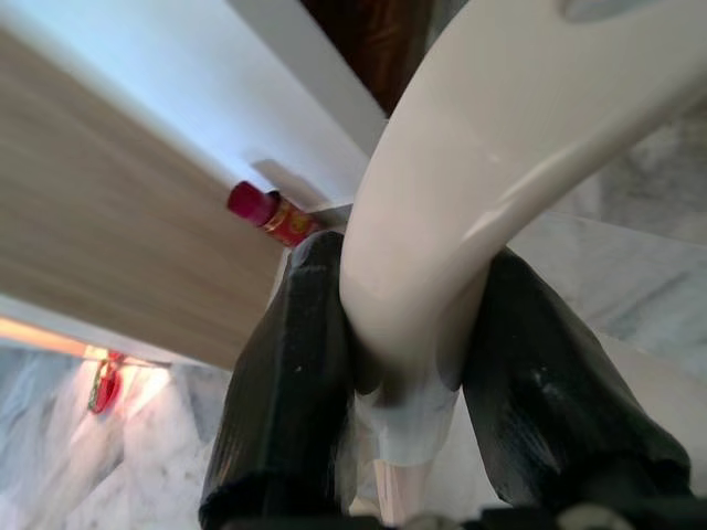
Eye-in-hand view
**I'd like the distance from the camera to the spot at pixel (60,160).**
84.5 centimetres

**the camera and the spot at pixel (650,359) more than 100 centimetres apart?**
No

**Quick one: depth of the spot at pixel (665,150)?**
84.3 centimetres

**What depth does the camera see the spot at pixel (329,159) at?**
95.1 centimetres

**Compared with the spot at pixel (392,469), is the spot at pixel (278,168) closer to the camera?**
No

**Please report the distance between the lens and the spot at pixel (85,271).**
86.7 centimetres

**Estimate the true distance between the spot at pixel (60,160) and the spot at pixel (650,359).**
110.8 centimetres

